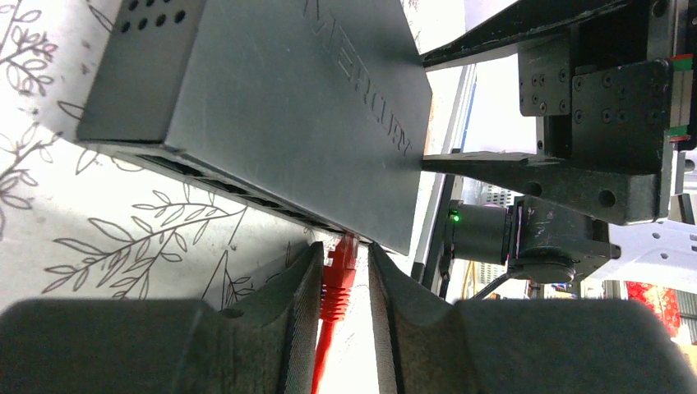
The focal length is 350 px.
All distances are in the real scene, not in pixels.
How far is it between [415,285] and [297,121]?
0.05m

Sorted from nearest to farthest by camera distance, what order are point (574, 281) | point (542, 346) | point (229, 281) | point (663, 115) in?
1. point (542, 346)
2. point (229, 281)
3. point (663, 115)
4. point (574, 281)

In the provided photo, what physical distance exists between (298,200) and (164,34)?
0.05 m

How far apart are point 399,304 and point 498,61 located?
578 millimetres

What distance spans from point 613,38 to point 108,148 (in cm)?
19.3

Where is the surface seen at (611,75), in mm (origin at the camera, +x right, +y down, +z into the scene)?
(108, -51, 144)

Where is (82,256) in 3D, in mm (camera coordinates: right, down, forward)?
(-52, 11, 68)

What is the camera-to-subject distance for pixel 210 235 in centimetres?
9.7

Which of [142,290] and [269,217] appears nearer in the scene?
[142,290]

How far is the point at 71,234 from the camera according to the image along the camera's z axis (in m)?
0.07

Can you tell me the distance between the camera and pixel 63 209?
0.213 ft

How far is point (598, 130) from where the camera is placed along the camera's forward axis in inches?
6.04

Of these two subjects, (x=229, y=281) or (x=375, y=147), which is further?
(x=375, y=147)

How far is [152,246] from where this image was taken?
3.23 inches

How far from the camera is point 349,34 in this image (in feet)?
0.36

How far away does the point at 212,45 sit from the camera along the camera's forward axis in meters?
0.06

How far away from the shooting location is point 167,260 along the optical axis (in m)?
0.09

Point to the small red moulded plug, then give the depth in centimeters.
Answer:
[339,264], 13.9 centimeters
